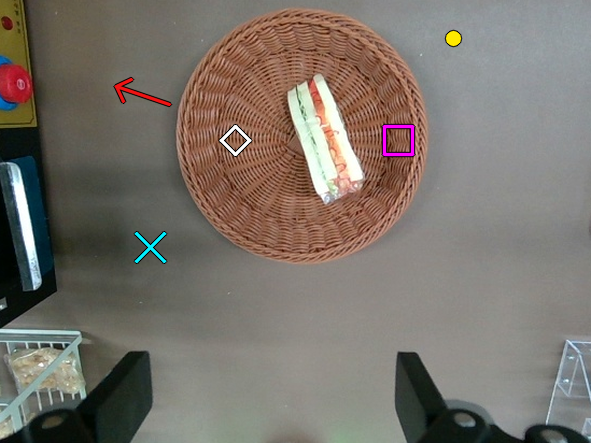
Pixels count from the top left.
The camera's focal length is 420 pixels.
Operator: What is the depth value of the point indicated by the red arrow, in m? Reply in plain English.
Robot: The point indicated by the red arrow sits 0.540 m from the camera.
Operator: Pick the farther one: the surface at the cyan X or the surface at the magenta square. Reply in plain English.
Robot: Of the surface at the cyan X and the surface at the magenta square, the one farther from the camera is the surface at the cyan X.
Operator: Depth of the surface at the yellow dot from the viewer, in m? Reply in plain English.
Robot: Relative to the camera, the surface at the yellow dot sits at a depth of 0.494 m.
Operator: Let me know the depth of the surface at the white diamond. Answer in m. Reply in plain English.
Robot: The camera is separated from the surface at the white diamond by 0.539 m.
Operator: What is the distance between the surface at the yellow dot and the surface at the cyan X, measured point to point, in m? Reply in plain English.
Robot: Measured point to point, the surface at the yellow dot and the surface at the cyan X are 0.486 m apart.
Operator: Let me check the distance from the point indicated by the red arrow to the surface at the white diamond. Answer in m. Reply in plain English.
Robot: The distance from the point indicated by the red arrow to the surface at the white diamond is 0.166 m.
